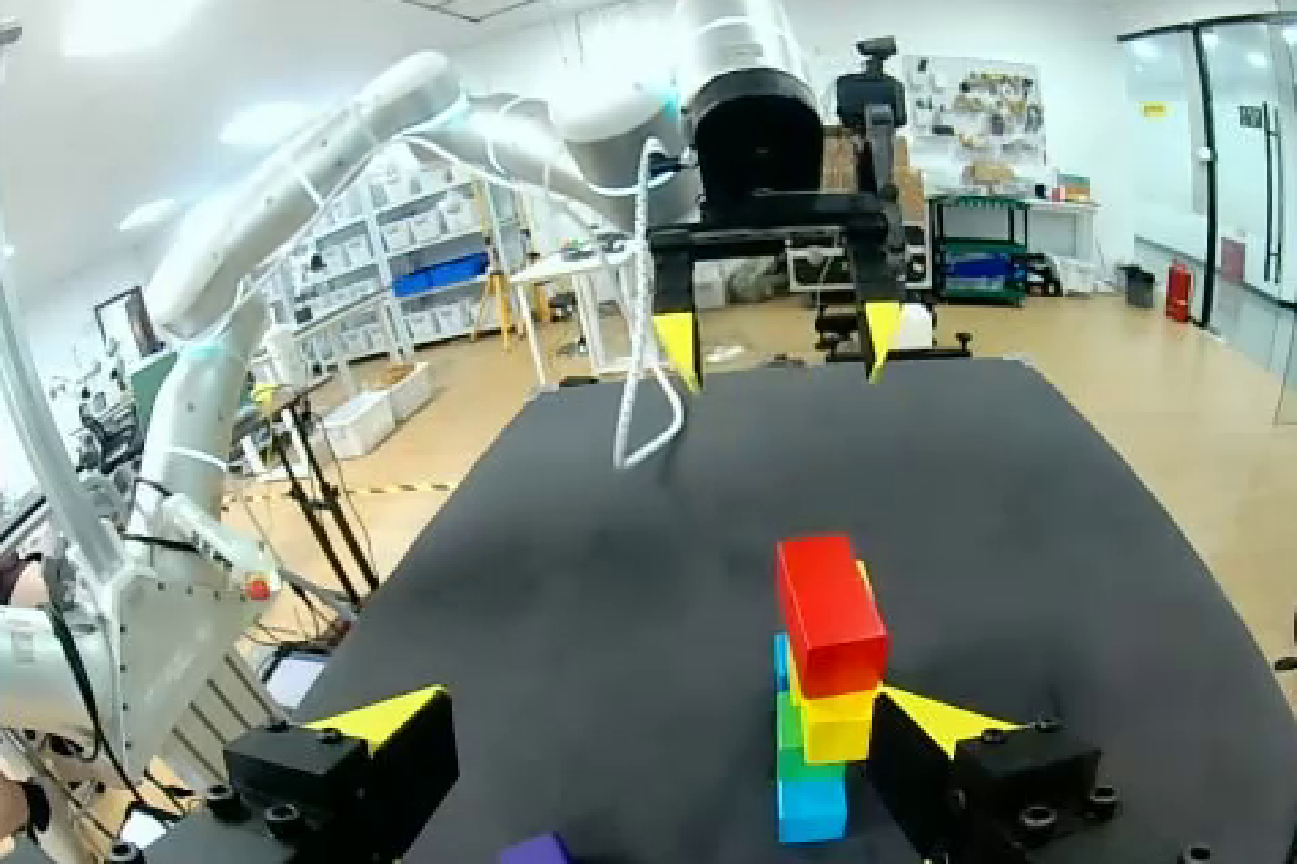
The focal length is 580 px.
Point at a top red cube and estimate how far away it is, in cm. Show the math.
Location: (832, 617)
Endpoints: (787, 625), (874, 602)
Span in pixels = √((874 − 787)² + (625 − 602)²) = 90 px
True span ≈ 3.3 cm
Distance = focal length × true span ÷ span in pixels = 580 × 3.3 ÷ 90 = 21.3 cm
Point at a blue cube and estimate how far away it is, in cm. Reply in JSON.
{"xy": [813, 802], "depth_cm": 21.9}
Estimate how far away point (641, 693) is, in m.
0.325
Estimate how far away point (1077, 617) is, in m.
0.305
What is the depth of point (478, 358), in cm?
394.1
